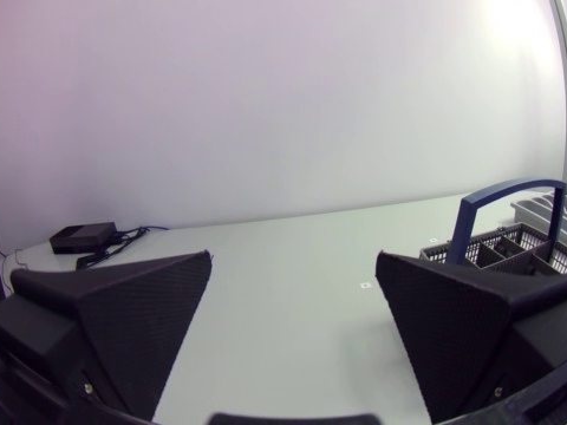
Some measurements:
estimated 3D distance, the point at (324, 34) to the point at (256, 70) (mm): 217
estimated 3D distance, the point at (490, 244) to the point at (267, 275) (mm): 398
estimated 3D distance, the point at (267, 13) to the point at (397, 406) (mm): 865
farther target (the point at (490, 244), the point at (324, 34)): point at (324, 34)
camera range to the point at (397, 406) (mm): 215
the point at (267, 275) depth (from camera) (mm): 513
